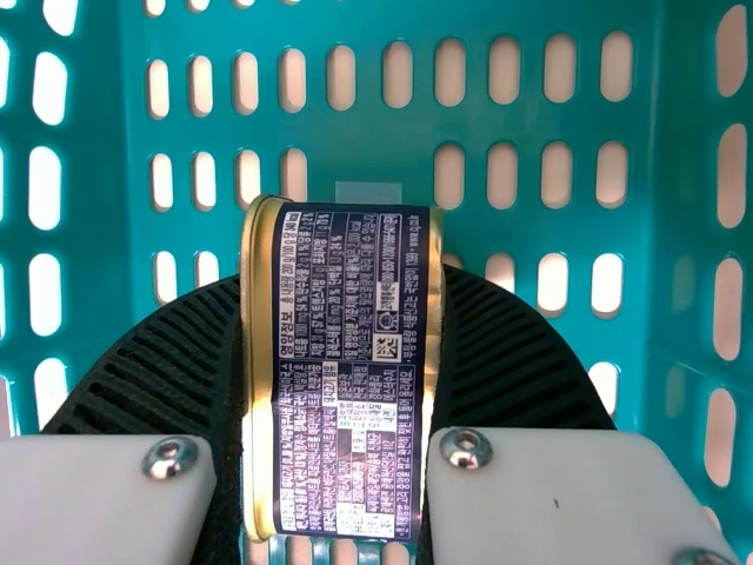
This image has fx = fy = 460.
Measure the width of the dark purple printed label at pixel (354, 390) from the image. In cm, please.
My estimate is 3.6 cm.
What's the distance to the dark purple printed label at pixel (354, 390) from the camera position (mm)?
112 mm.
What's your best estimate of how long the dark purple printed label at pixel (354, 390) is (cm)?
close to 8.5 cm
